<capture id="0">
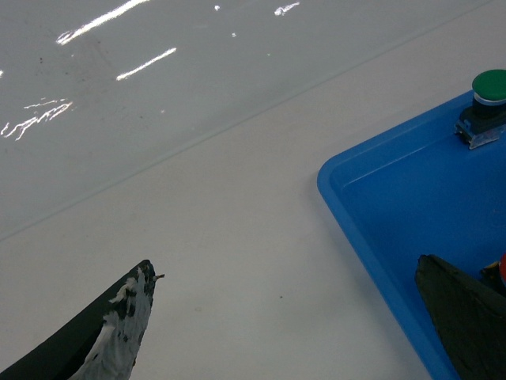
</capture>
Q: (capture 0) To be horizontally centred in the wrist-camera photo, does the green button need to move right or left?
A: left
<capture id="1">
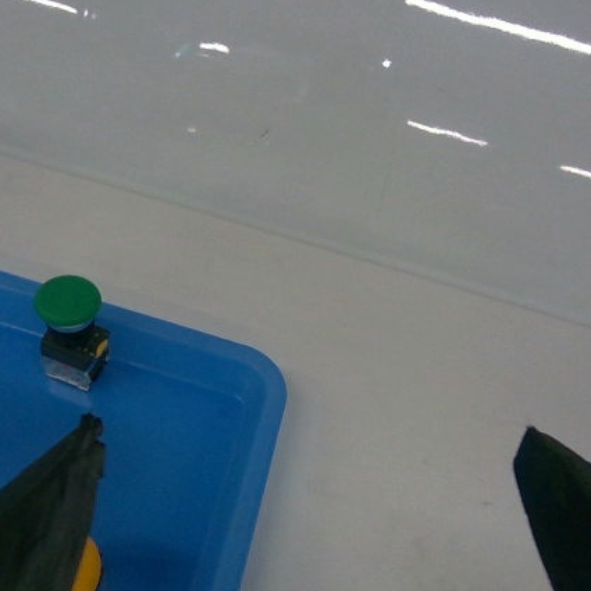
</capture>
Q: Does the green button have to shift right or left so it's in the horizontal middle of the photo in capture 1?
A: right
